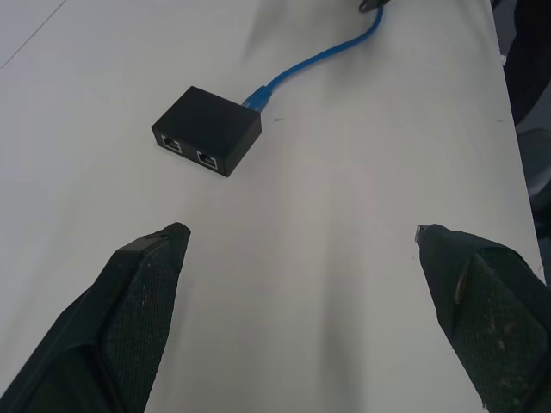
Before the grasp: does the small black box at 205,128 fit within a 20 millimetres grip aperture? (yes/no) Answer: No
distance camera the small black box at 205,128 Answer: 21.0 centimetres
